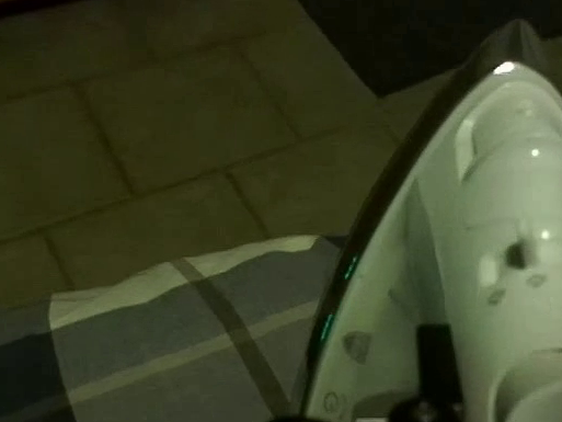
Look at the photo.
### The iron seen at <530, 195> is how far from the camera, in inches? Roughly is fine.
7 inches.

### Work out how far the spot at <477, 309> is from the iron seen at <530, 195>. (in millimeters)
32 millimeters.

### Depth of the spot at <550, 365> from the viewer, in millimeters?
140 millimeters.

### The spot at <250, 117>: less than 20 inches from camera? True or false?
False.

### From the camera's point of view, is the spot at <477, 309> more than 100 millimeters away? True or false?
True.

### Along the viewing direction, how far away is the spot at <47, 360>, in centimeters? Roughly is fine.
39 centimeters.

